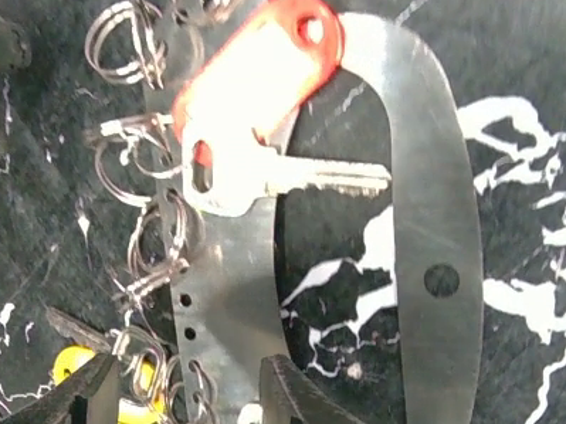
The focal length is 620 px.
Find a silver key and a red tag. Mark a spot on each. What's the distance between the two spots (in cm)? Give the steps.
Silver key: at (253, 173), depth ≈ 15.6 cm
Red tag: at (273, 64), depth ≈ 14.7 cm
Offset across the image ≈ 2.5 cm
Depth offset = 15.6 - 14.7 = 0.9 cm
Straight-line distance = √(offset across the image² + depth offset²) = √(2.5² + 0.9²) = 2.7 cm
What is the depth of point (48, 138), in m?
0.200
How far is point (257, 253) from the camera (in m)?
0.164
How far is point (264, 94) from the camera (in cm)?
15.0
